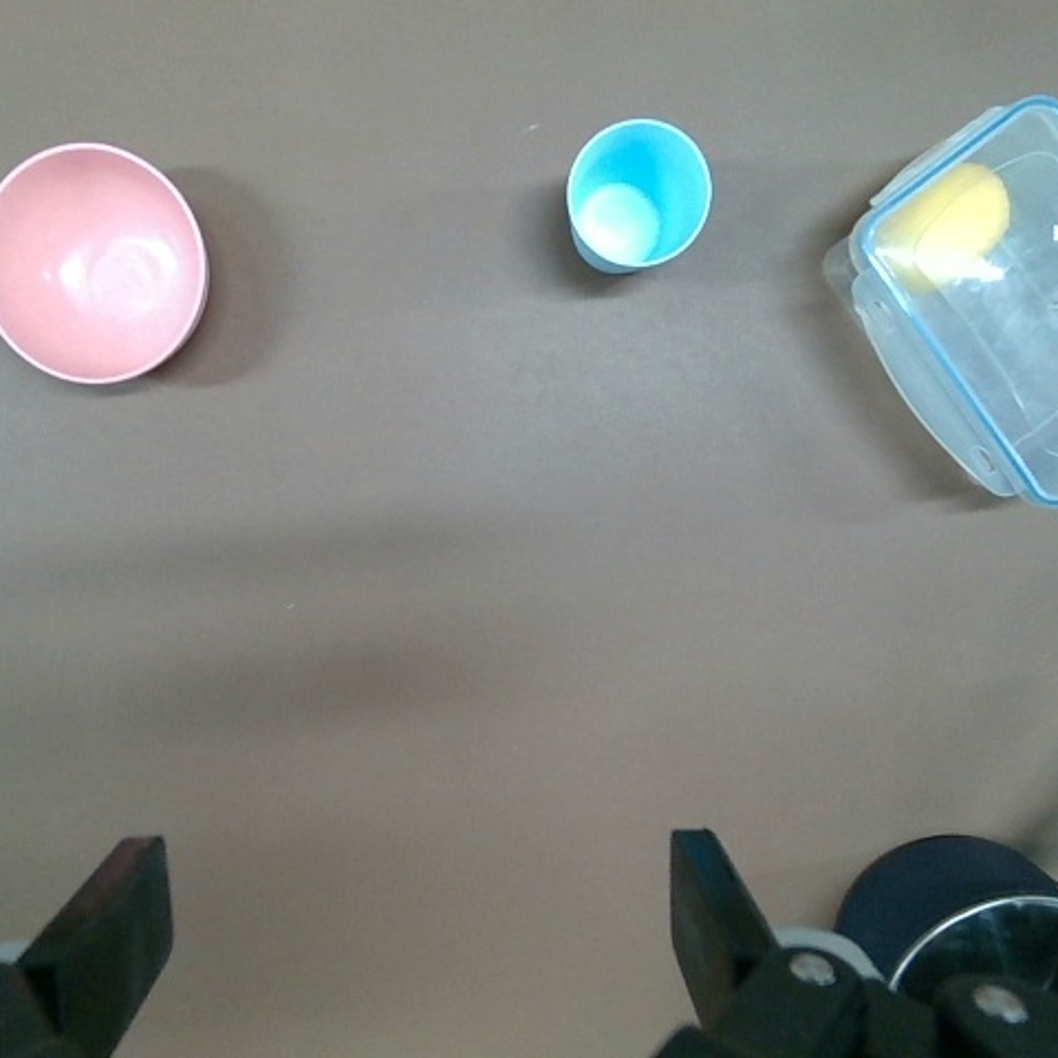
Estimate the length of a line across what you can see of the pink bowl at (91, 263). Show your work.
Actual size: about 13.6 cm
Edges: (92, 144), (92, 384)
Apparent size = 384 - 144 = 240 px
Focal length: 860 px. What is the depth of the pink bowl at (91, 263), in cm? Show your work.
Distance from the camera = focal length * actual size / apparent size = 860 * 13.6 / 240 = 48.7 cm
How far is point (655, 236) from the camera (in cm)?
52.4
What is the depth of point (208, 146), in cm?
52.8
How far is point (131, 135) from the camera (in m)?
0.528
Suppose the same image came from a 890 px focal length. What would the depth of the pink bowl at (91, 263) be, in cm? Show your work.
Distance from the camera = focal length * actual size / apparent size = 890 * 13.6 / 240 = 50.4 cm
